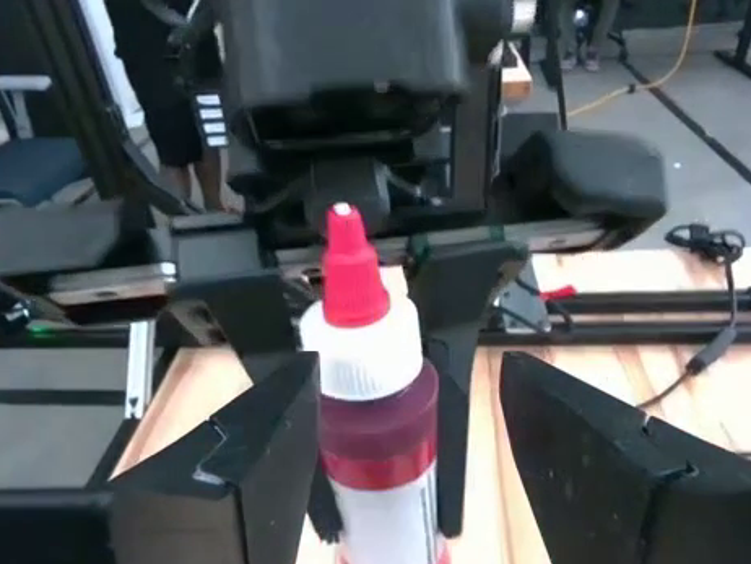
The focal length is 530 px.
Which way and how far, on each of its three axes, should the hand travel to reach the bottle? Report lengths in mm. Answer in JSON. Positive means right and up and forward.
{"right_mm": -13, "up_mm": 9, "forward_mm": 6}

